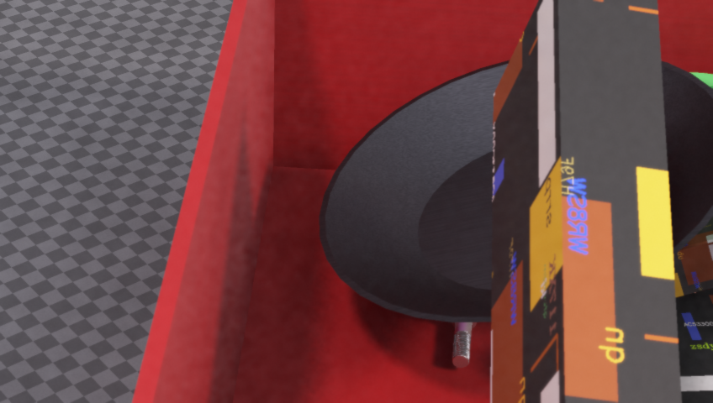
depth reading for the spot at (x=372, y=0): 0.74 metres
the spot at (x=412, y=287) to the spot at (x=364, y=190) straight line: 0.07 metres
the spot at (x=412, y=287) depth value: 0.62 metres
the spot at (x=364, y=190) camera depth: 0.68 metres
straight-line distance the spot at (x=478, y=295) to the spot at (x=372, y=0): 0.19 metres
